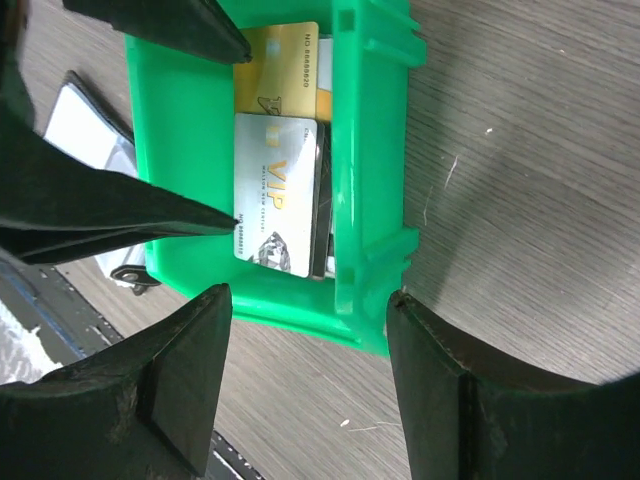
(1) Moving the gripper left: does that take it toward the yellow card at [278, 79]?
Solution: yes
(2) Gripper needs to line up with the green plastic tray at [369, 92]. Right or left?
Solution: right
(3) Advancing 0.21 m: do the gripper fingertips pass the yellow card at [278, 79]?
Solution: yes
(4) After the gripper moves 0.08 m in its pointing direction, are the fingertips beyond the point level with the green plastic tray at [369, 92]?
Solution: yes
